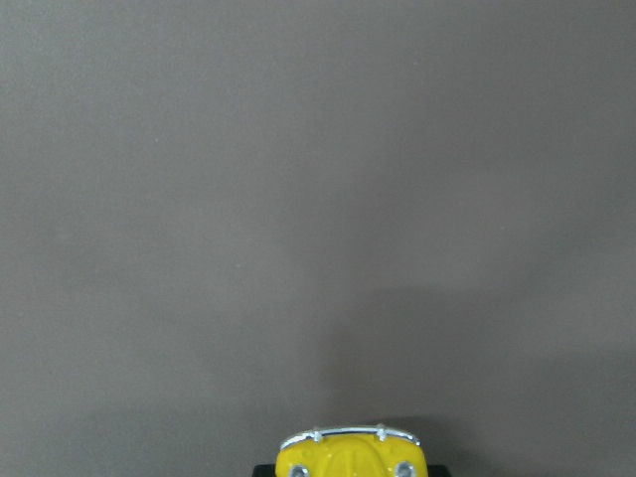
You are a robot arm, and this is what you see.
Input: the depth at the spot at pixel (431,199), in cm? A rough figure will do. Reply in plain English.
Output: The spot at pixel (431,199) sits 17 centimetres from the camera.
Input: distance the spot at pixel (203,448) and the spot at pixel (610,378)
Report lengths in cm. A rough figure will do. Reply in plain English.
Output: The actual distance between the spot at pixel (203,448) and the spot at pixel (610,378) is close to 17 centimetres.
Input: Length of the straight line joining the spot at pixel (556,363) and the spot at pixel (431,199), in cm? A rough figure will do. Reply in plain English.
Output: The Euclidean distance from the spot at pixel (556,363) to the spot at pixel (431,199) measures 8 centimetres.
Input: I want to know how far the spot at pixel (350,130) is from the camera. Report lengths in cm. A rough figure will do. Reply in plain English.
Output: The photo places the spot at pixel (350,130) at a depth of 17 centimetres.
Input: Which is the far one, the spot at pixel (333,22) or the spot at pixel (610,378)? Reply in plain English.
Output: From the camera's viewpoint, the farther of the spot at pixel (333,22) and the spot at pixel (610,378) is the spot at pixel (610,378).
